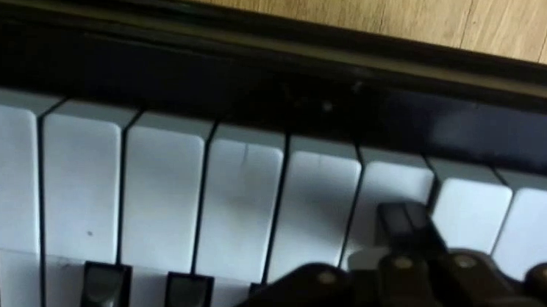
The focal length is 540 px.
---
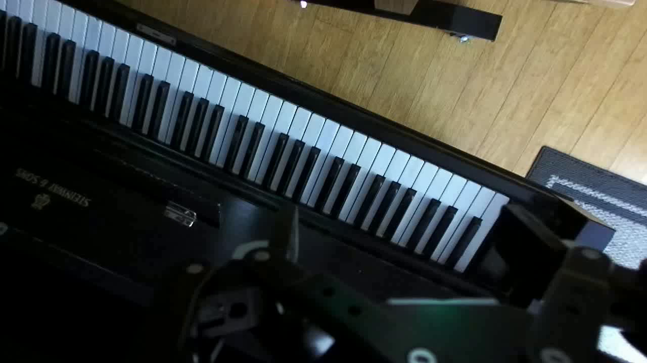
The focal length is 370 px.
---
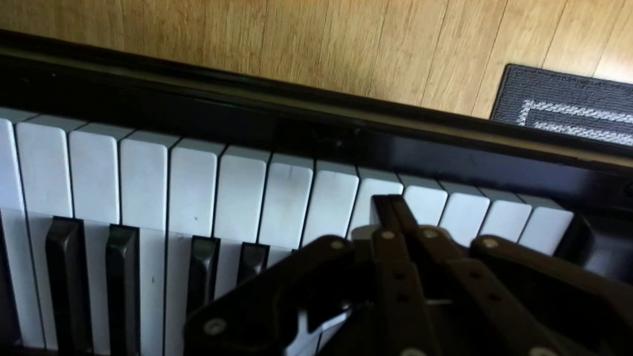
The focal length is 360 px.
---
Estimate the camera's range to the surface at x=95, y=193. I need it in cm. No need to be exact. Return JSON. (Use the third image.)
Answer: {"result_cm": 18}
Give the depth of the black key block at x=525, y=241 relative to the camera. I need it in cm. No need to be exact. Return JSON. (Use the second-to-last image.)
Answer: {"result_cm": 14}
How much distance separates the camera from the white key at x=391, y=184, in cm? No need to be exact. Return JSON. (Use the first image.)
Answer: {"result_cm": 16}
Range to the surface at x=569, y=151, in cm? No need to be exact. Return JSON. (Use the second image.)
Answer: {"result_cm": 120}
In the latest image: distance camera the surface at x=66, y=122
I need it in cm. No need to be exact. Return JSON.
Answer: {"result_cm": 18}
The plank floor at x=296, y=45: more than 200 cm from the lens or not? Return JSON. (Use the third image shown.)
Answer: {"result": false}
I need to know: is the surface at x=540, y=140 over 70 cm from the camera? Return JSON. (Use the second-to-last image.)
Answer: {"result": true}
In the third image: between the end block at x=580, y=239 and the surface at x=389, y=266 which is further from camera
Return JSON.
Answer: {"result": "end block at x=580, y=239"}
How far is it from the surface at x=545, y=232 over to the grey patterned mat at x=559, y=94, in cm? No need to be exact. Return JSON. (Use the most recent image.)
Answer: {"result_cm": 87}
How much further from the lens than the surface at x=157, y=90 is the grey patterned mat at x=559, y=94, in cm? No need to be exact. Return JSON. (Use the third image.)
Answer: {"result_cm": 70}
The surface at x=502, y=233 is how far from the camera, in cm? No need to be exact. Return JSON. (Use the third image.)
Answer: {"result_cm": 20}
